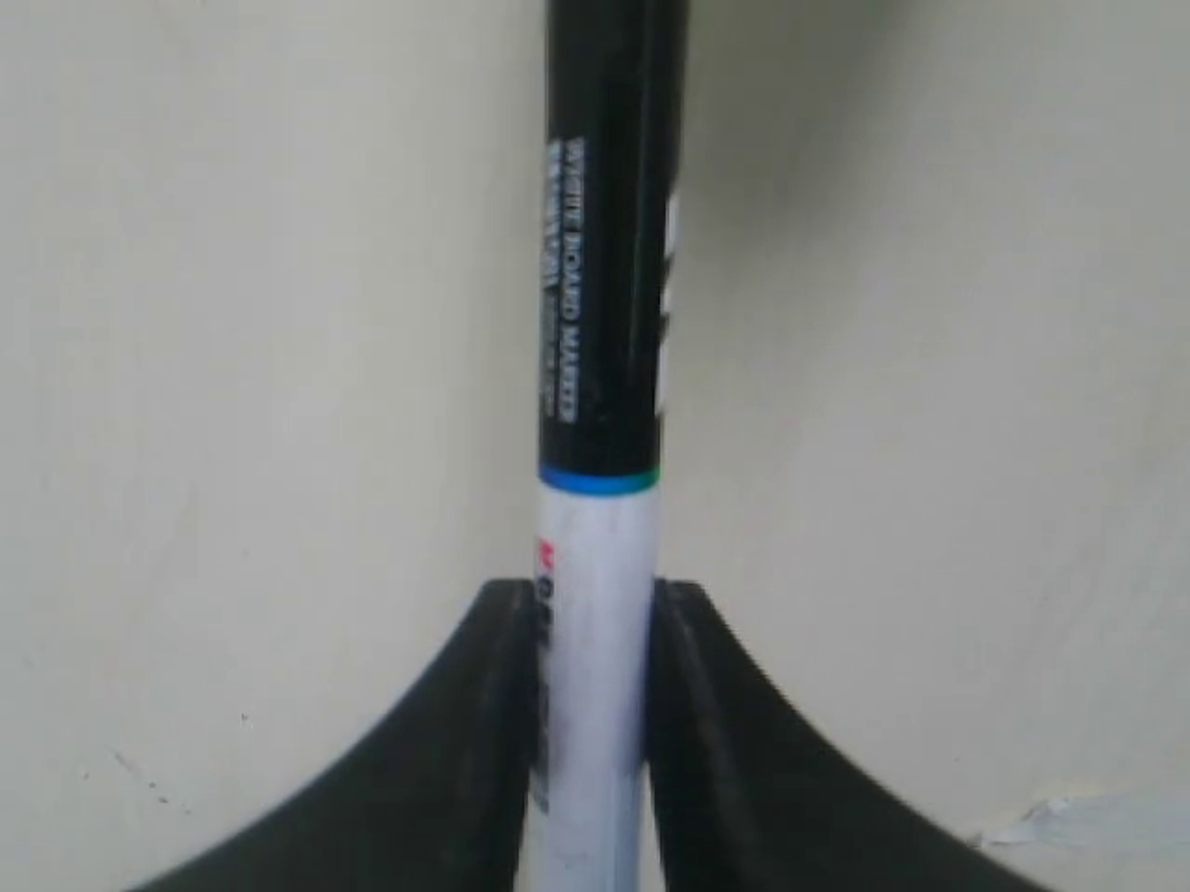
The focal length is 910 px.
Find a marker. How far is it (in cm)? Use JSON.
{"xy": [614, 51], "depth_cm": 8.4}
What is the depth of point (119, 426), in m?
0.178
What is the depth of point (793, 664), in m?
0.197
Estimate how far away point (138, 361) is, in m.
0.172
